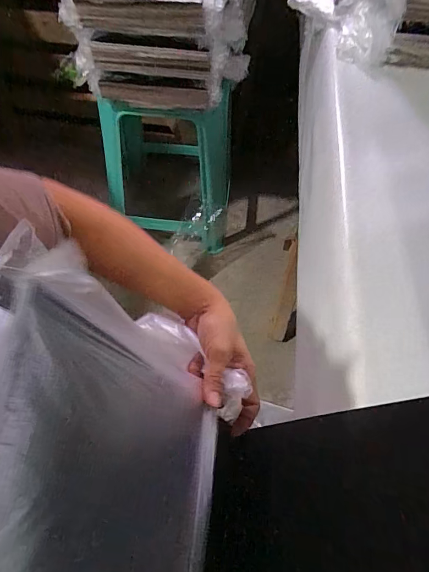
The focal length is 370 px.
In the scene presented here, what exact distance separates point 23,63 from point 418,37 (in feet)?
4.18

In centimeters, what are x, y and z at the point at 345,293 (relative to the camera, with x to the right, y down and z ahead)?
(16.8, 0.9, 49.9)

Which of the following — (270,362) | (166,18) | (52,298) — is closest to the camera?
(52,298)

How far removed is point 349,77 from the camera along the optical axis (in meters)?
0.57

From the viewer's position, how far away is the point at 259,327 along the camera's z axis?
1.23 m

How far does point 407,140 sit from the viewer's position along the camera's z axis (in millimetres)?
515

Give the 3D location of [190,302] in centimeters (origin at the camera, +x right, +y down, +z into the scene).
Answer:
(-2.8, 1.6, 39.3)

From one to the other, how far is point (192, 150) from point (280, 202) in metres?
0.39

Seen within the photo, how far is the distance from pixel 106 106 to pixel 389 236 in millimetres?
729

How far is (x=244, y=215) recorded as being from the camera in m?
1.43

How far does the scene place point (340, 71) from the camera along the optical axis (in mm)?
578

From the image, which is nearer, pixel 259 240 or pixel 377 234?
pixel 377 234

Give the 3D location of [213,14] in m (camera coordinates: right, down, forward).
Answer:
(-0.007, -0.505, 0.690)

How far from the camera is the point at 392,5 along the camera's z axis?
0.54 metres

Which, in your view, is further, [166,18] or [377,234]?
[166,18]

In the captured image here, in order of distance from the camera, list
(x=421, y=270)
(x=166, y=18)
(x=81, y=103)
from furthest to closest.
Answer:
(x=81, y=103) > (x=166, y=18) > (x=421, y=270)

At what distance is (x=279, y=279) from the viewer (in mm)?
1252

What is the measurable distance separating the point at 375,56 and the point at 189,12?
35.1 cm

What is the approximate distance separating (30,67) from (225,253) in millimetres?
955

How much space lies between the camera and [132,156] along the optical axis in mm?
1478

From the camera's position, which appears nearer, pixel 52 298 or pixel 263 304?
pixel 52 298

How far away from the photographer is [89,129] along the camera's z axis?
4.713 ft

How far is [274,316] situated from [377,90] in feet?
2.52
